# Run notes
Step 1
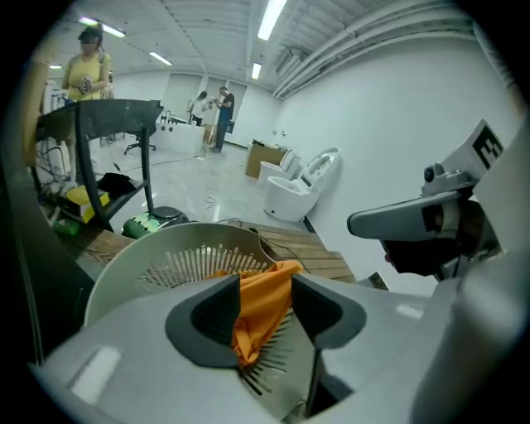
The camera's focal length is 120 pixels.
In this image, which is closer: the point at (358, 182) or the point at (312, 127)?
the point at (358, 182)
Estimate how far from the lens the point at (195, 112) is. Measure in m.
about 2.35 m
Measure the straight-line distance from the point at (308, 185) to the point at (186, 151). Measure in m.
about 2.48 m
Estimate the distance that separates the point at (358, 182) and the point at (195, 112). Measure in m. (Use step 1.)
about 3.70 m
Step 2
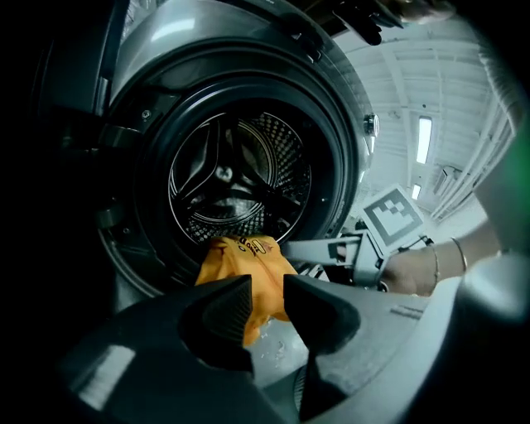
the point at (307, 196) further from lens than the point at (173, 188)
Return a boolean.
false
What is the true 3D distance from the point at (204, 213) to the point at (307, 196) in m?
about 0.47 m
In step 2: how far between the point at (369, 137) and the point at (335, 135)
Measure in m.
about 0.16 m
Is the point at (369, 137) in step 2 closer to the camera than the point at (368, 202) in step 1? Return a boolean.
true
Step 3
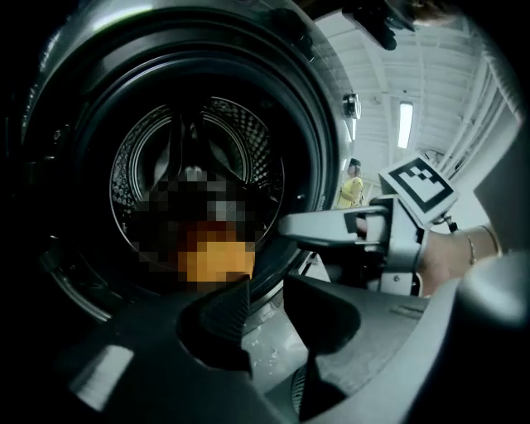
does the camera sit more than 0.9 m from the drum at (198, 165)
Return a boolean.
false
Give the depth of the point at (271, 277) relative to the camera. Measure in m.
about 0.25 m
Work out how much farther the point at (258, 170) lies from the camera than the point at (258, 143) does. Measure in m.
about 0.10 m
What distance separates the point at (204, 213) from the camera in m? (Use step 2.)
about 0.56 m
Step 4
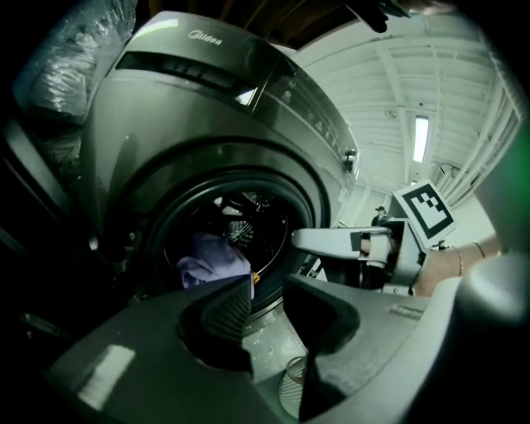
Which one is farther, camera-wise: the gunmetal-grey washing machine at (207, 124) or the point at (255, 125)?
the point at (255, 125)
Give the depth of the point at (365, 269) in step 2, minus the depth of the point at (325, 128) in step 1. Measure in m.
-1.39 m
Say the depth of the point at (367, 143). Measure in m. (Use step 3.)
about 2.41 m
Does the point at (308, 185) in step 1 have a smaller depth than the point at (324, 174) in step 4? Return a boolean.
false
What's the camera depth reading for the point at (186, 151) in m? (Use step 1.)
about 2.15 m
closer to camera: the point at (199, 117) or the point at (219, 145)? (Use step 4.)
the point at (199, 117)
